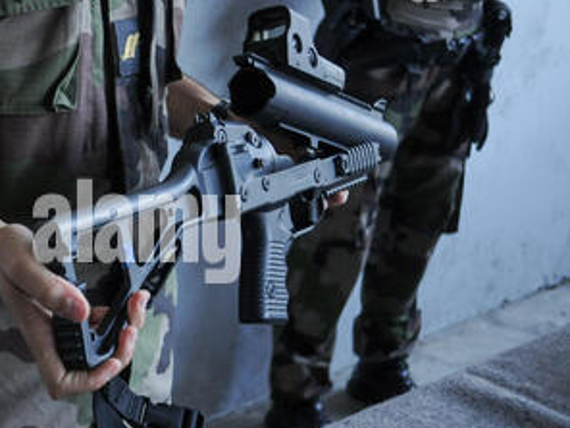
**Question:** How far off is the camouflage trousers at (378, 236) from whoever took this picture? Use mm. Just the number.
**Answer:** 3175

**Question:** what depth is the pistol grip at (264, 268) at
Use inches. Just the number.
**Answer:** 63.3

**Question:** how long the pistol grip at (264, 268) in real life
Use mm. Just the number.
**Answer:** 135

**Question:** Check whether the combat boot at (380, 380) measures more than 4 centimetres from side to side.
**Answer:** yes

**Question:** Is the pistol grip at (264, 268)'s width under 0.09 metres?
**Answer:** yes

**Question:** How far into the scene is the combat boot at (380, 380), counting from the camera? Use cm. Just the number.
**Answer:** 328.1

